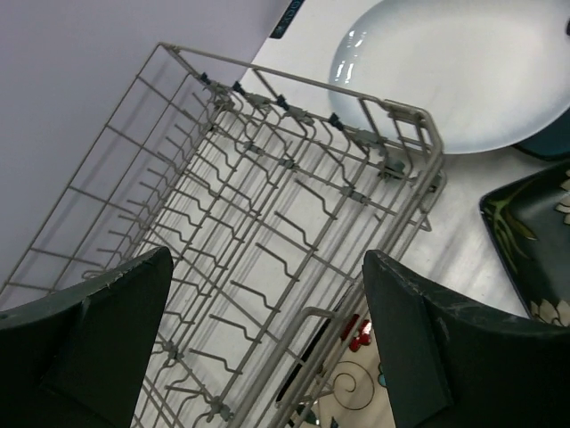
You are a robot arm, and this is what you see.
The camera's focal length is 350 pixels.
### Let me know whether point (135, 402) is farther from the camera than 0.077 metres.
Yep.

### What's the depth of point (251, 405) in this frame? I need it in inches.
9.0 inches.

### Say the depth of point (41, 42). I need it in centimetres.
43.6 centimetres.

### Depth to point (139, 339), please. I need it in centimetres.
11.8 centimetres.

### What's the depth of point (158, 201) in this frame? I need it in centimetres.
63.5 centimetres.

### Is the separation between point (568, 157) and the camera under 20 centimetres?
Nope.

